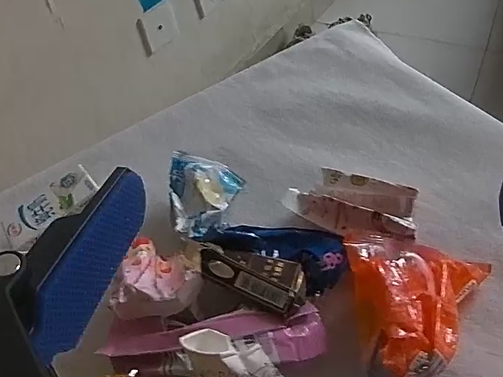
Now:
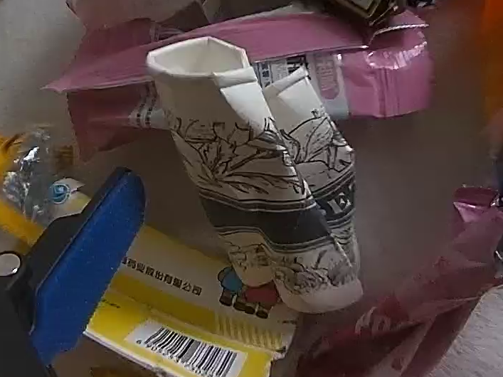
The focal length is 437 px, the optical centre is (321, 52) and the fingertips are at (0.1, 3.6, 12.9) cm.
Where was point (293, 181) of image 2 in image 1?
out of view
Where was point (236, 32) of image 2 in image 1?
[216, 324]
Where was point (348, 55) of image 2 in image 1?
[276, 332]
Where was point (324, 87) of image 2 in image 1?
[264, 349]
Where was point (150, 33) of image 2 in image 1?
[161, 323]
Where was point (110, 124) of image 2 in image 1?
[146, 372]
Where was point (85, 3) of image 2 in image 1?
[120, 307]
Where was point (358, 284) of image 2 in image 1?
out of view
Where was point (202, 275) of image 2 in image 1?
out of view
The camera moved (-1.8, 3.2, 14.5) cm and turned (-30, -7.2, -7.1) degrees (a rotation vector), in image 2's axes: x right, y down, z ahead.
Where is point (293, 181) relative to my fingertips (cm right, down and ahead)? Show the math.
In image 1: out of view, so can't triangulate
Estimated depth ≈ 11.0 cm
Right of the camera ≈ -0.7 cm
Down from the camera ≈ 3.4 cm
From the fingertips = (right, down, depth) - fingertips = (-0.7, 3.4, 11.0) - (0.1, 3.6, 12.9) = (-0.8, -0.2, -1.9) cm
Between the fingers? yes
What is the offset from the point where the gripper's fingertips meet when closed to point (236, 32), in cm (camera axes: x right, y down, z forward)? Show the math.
In image 1: (216, 324)
Lens distortion: too large to triangulate
Estimated depth ≈ 15.4 cm
Right of the camera = (x - centre x) × depth / focal length = (236 - 321) × 15.4 / 437 = -3.0 cm
Down from the camera = (y - centre y) × depth / focal length = (32 - 52) × 15.4 / 437 = -0.7 cm
From the fingertips = (right, down, depth) - fingertips = (-3.0, -0.7, 15.4) - (0.1, 3.6, 12.9) = (-3.1, -4.3, 2.5) cm
Between the fingers? no
